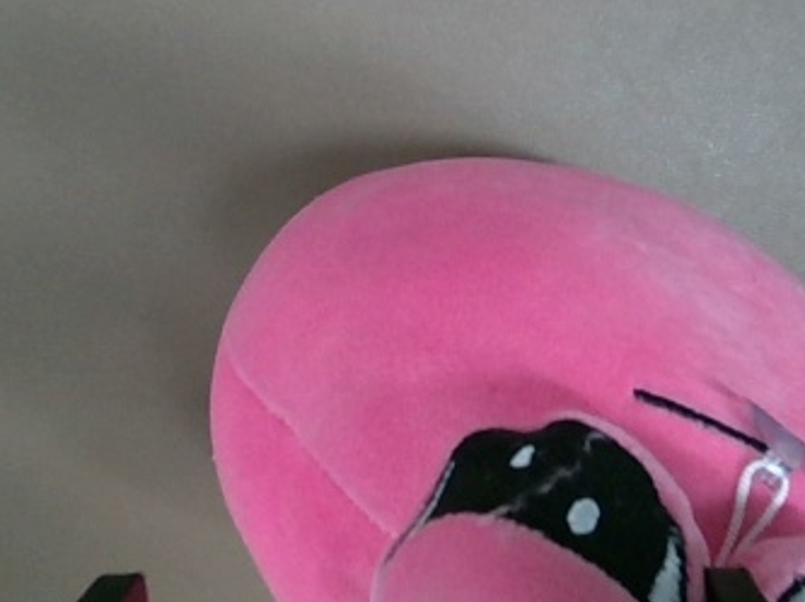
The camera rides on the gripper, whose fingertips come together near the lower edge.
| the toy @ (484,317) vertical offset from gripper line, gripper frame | 4 cm up |
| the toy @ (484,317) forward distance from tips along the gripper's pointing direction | 2 cm |
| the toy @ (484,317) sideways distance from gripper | 1 cm right |
